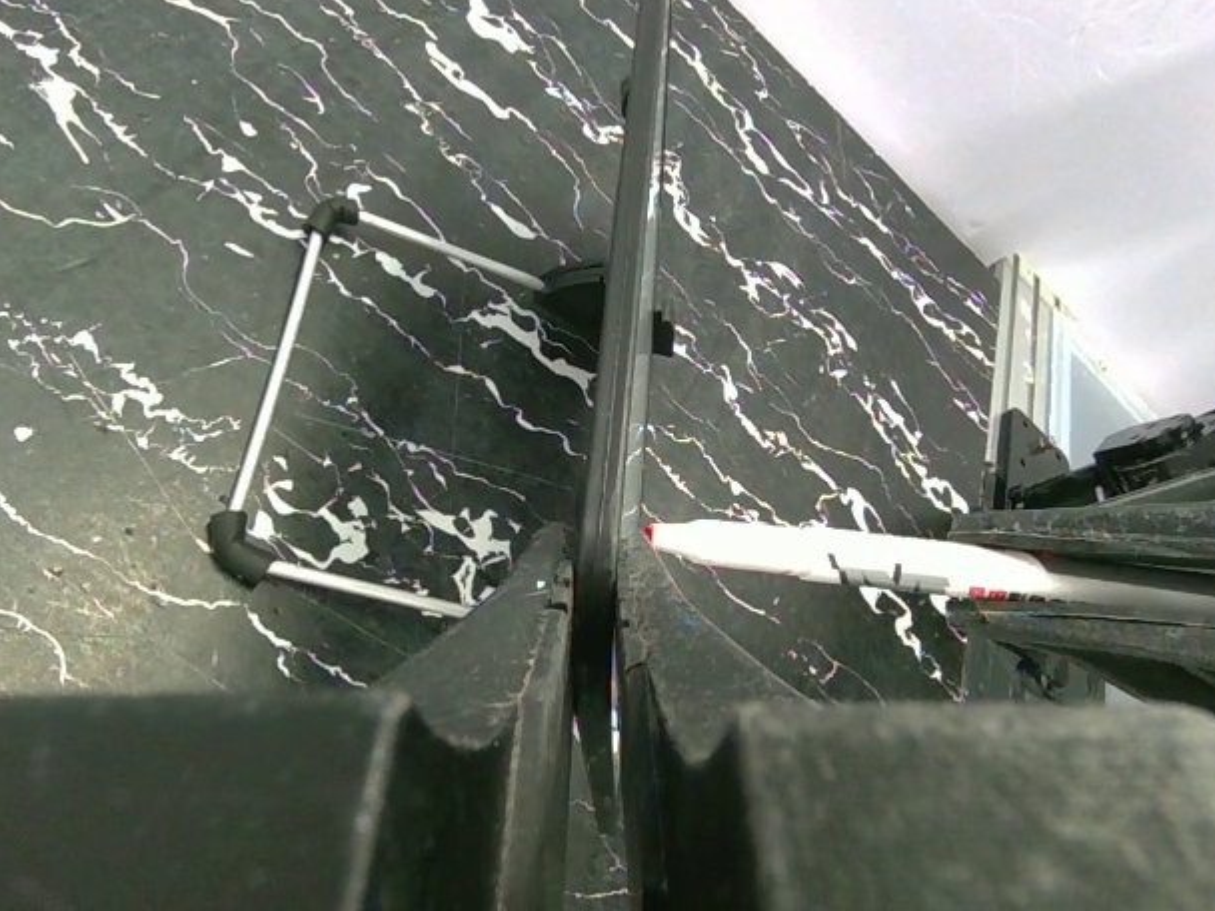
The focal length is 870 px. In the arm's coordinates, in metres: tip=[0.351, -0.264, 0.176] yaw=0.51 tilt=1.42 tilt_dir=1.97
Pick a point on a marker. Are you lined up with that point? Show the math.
Marker: at (830, 556)
Spot straight below the gripper: (293, 708)
Gap right in the image ≈ 0.038 m
Gap up in the image ≈ 0.000 m
Image right, in the arm's axes = (cos(yaw), sin(yaw)) = (cos(0.51), sin(0.51)) = (0.873, 0.488)
Image up, in the arm's axes = (-sin(yaw), cos(yaw)) = (-0.488, 0.873)
Move = gap right × image right + gap up × image up = 0.038 × (0.873, 0.488) + 0.000 × (-0.488, 0.873) = (0.033, 0.019) m
Goal = tip + move = (0.351, -0.264) + (0.033, 0.019) = (0.384, -0.245) m
Distance to move = √(0.033² + 0.019²) = 0.038 m
Lined up (within 0.02 m)? 0.038 ≥ 0.02, so no
